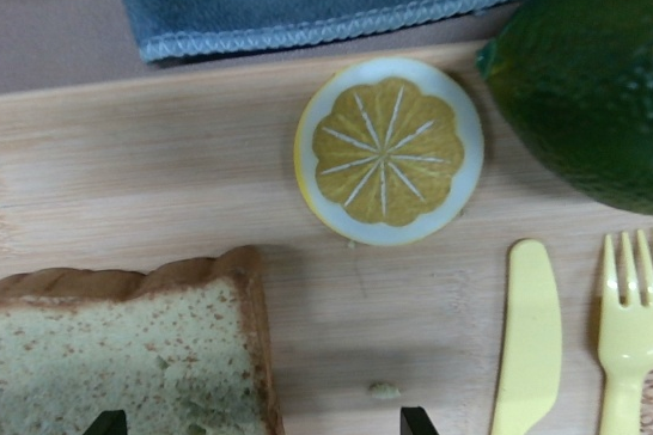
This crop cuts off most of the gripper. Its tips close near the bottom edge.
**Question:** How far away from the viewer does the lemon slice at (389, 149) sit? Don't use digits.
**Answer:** six inches

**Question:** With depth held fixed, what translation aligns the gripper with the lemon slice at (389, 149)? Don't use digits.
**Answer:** two inches right, four inches up

